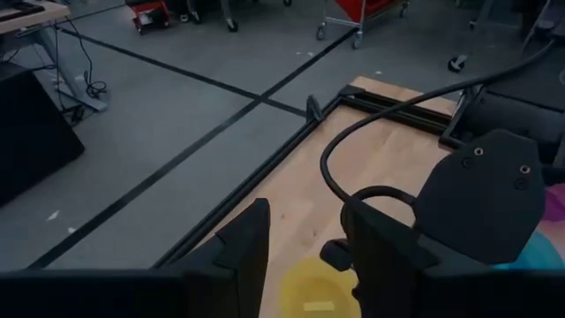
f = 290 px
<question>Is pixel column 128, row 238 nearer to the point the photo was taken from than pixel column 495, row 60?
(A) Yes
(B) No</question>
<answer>(A)</answer>
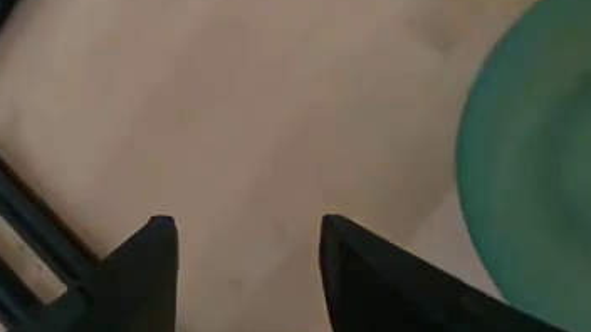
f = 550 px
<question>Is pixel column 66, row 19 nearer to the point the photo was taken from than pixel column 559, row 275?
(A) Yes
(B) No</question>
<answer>(B)</answer>
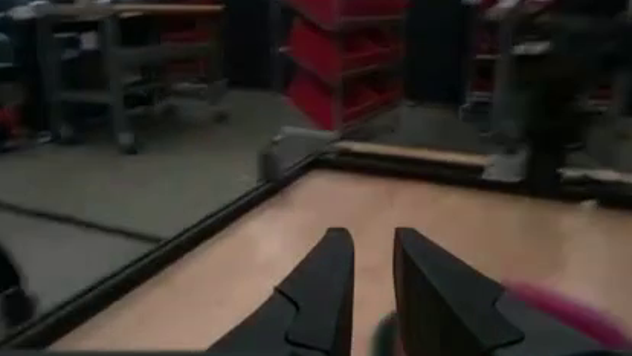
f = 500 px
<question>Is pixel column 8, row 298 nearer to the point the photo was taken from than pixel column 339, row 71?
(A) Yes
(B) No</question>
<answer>(A)</answer>
